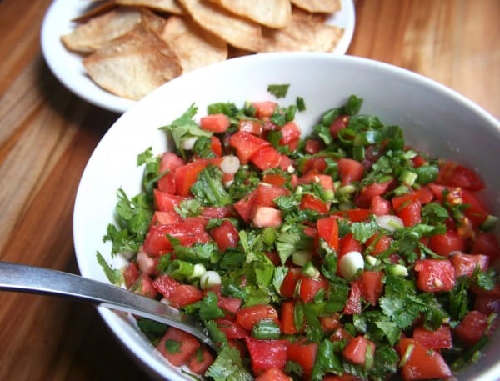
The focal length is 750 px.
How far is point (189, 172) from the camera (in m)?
0.397
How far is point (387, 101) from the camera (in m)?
0.418
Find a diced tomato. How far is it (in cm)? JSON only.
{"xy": [458, 176], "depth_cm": 40.5}
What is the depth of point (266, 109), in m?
0.427
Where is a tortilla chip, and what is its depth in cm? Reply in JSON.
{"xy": [133, 64], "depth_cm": 48.1}
